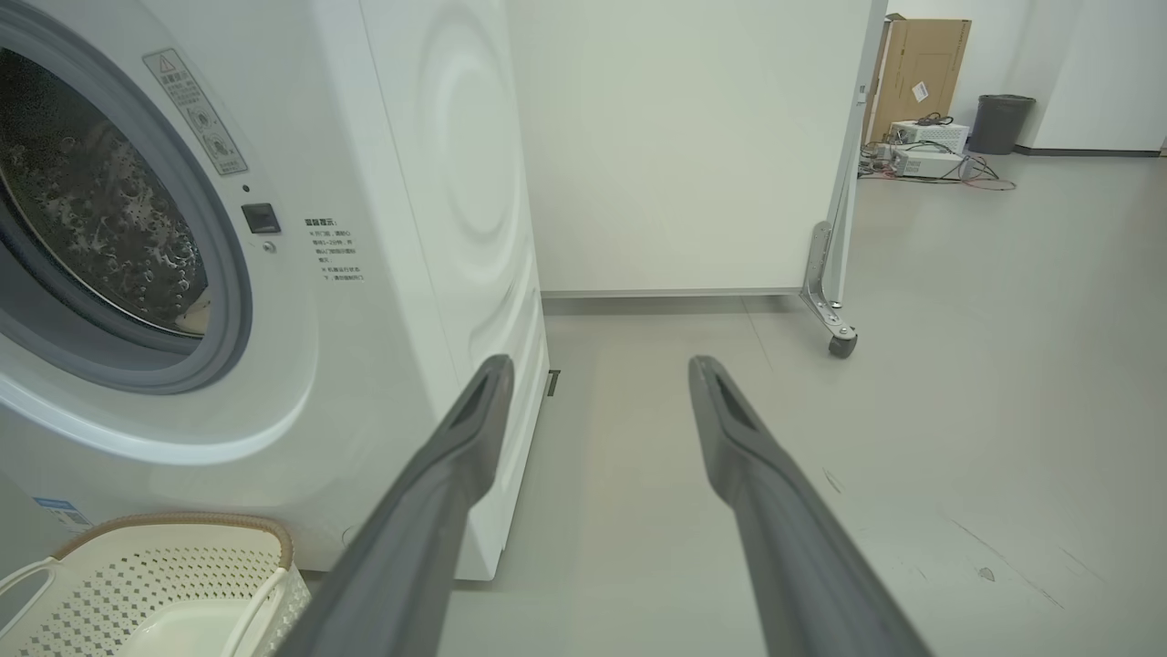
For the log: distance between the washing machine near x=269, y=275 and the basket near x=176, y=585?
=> About 0.47 m
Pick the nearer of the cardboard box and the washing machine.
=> The washing machine
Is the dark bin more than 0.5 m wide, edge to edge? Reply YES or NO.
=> NO
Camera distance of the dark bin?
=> About 2.21 m
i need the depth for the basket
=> About 0.53 m
